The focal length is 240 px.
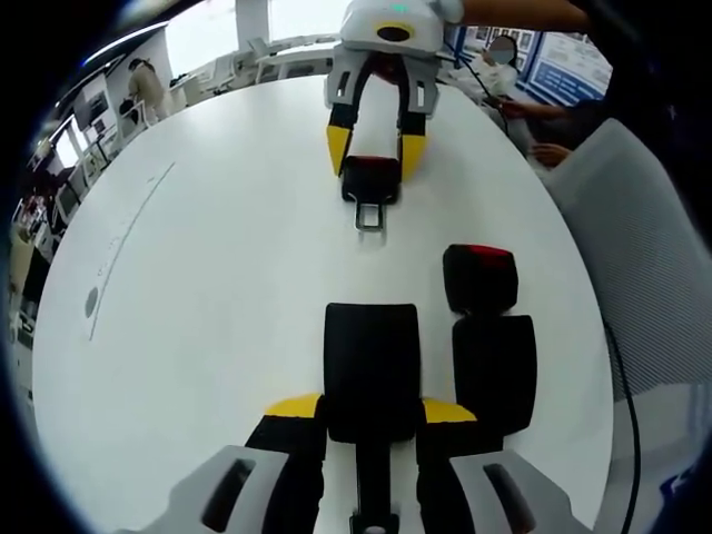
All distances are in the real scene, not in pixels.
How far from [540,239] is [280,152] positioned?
307mm

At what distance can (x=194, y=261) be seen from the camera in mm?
164

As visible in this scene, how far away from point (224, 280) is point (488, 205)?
25.4 cm

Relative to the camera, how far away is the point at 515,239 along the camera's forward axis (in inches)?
7.53

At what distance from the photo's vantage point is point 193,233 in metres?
0.18

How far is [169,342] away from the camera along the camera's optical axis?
133 millimetres

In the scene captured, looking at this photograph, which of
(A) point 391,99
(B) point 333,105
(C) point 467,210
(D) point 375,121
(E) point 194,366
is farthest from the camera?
(A) point 391,99

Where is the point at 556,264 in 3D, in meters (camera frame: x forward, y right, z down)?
(0.183, 0.196, -0.022)

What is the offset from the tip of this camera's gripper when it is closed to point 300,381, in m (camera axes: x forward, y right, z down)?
(0.016, -0.044, 0.000)

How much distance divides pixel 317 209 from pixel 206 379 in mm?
161

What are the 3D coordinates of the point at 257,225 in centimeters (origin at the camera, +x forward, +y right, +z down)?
(18.3, -9.4, -5.2)

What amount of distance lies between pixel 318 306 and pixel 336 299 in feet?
0.04

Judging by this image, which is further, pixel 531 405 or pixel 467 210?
pixel 467 210

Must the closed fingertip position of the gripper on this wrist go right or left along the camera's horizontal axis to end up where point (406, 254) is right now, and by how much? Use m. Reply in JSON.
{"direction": "right", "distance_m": 0.027}

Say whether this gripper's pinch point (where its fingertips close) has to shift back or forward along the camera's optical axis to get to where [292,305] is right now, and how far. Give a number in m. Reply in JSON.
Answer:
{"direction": "forward", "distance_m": 0.037}

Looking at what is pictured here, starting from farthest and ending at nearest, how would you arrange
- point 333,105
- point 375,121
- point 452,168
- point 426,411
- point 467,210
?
point 375,121 > point 452,168 > point 467,210 > point 333,105 > point 426,411

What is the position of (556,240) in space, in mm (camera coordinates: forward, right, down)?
(198, 215, -51)

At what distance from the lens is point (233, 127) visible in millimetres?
280

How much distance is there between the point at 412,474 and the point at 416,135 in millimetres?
259

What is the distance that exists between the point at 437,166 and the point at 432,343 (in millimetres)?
196

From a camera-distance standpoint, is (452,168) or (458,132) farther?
(458,132)

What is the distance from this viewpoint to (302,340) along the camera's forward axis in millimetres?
143

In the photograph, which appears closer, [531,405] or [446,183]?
[531,405]

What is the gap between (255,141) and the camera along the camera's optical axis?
249 millimetres

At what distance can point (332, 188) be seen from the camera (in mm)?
204

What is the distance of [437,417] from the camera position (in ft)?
0.26

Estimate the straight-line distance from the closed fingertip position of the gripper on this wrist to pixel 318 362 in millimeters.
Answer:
41
